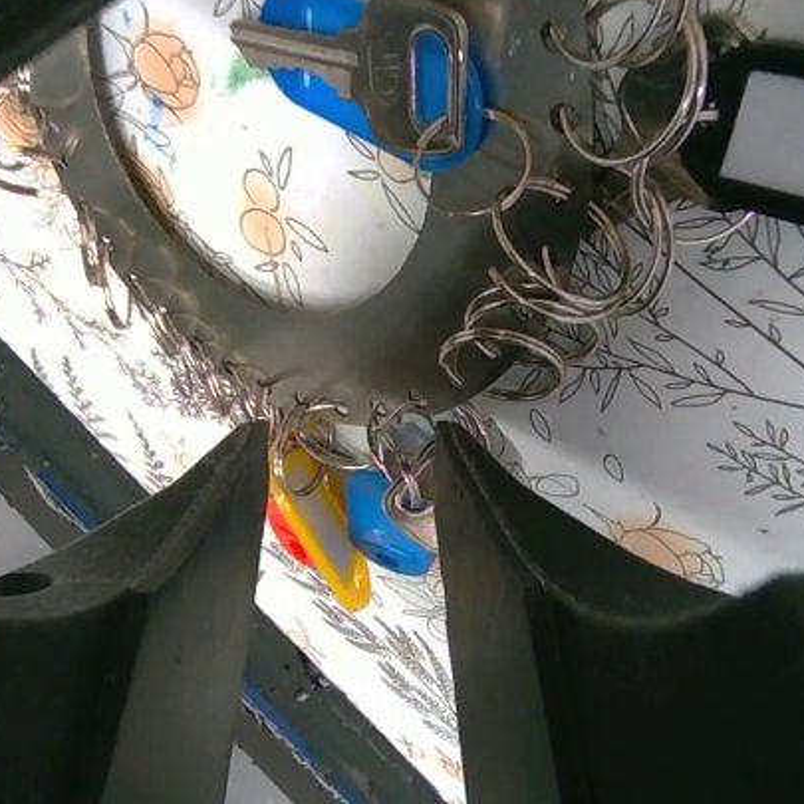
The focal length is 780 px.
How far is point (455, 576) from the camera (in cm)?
11.3
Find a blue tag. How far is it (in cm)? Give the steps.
Location: (384, 544)
Endpoints: (349, 478), (409, 574)
Apparent span = √((409 − 349)² + (574 − 478)²) = 113 px
Actual span ≈ 2.8 cm
Depth = focal length × actual span / apparent span = 780 × 2.8 / 113 = 19.3 cm
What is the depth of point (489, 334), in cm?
14.0
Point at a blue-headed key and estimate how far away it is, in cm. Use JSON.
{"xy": [380, 64], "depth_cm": 12.2}
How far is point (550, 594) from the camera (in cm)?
6.9
